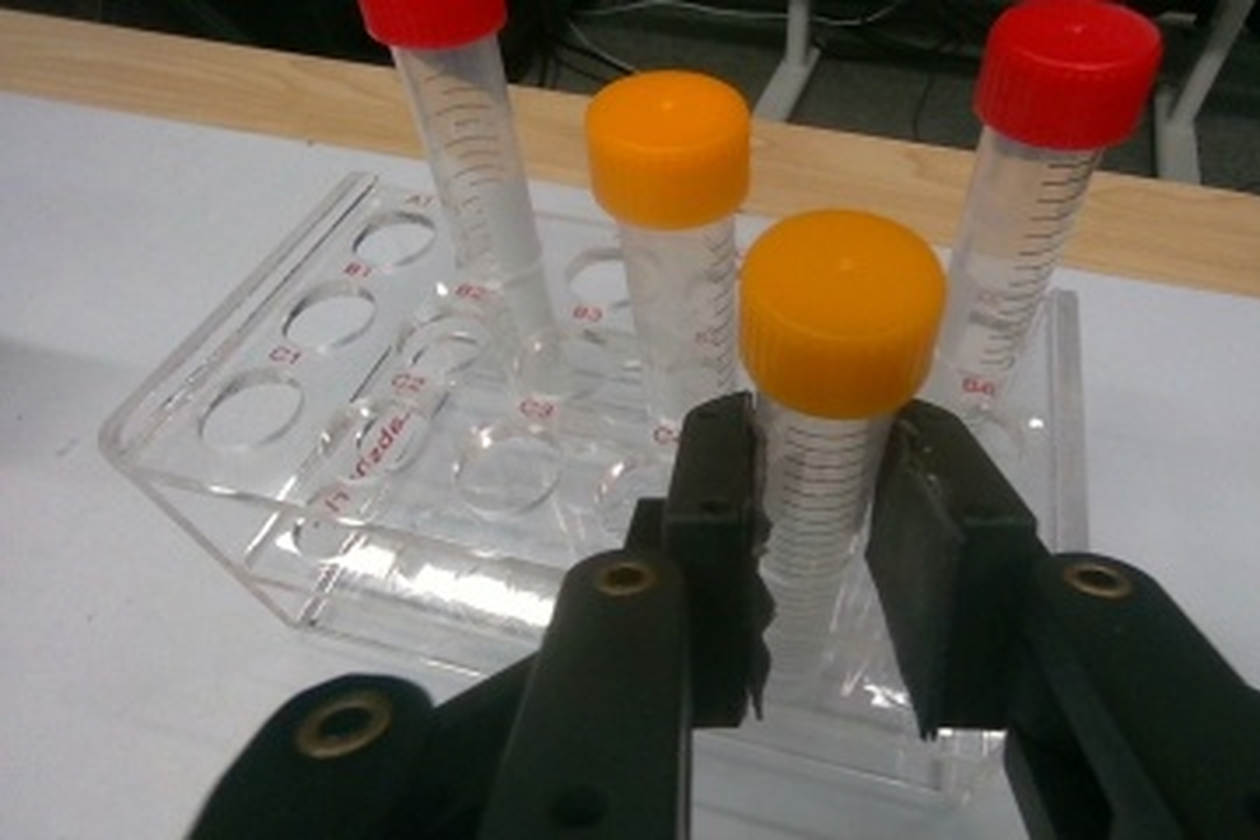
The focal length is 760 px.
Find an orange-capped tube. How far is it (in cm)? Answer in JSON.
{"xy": [666, 117], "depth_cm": 9.2}
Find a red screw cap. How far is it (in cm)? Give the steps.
Position in the image: (1069, 68)
Edges: (981, 75), (1153, 75)
Apparent size = 1153 − 981 = 172 px
True size ≈ 2.0 cm
Depth = focal length × true size / apparent size = 760 × 2.0 / 172 = 8.8 cm
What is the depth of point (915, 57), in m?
1.64
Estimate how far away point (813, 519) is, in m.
0.09
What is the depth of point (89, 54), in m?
0.39
